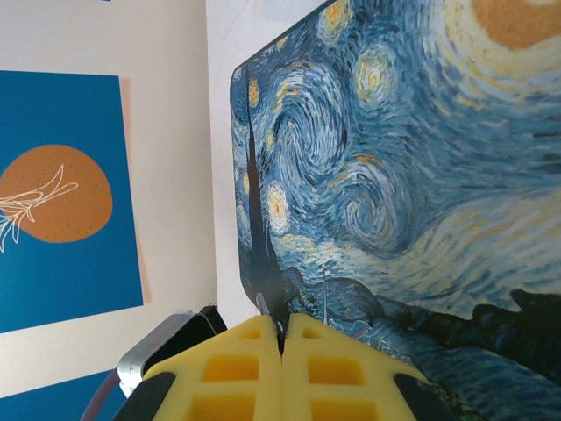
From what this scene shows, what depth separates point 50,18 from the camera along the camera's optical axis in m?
0.497

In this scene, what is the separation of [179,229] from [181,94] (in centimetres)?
24.4

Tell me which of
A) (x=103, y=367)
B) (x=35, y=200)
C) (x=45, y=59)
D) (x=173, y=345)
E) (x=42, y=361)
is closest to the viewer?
(x=173, y=345)

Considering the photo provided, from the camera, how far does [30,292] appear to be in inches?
22.54

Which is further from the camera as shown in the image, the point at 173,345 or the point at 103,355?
the point at 103,355

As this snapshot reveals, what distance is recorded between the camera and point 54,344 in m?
0.609

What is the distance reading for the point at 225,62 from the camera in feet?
1.455

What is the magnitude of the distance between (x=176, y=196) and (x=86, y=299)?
24.5cm

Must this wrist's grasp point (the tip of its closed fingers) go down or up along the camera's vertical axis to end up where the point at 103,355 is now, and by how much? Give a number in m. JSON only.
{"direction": "down", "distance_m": 0.246}

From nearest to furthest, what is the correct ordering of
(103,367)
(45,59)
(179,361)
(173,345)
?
(179,361)
(173,345)
(45,59)
(103,367)

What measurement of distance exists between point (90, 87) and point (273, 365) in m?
0.597

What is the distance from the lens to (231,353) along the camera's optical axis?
0.072m

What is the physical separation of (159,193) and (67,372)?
14.80 inches

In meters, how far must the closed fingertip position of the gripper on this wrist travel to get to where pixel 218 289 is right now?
0.533

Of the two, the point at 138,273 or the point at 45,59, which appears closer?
the point at 45,59

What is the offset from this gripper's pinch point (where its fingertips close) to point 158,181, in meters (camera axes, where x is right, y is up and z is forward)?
(-0.214, 0.083, 0.517)

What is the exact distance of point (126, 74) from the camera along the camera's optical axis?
0.551 metres

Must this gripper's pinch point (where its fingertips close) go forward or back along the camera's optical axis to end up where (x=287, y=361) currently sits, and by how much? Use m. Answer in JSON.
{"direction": "back", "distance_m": 0.026}

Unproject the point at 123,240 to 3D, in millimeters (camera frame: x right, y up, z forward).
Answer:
(-277, -56, 613)

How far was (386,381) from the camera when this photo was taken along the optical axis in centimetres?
6.1

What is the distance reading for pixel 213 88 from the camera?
510 mm

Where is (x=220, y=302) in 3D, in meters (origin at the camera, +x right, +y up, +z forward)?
(-0.101, -0.164, 0.607)

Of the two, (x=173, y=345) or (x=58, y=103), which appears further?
(x=58, y=103)

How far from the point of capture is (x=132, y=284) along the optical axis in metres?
0.639

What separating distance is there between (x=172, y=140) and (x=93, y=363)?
0.447 meters

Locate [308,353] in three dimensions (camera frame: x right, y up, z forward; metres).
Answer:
(0.006, -0.030, 0.071)

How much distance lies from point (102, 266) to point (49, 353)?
0.184 meters
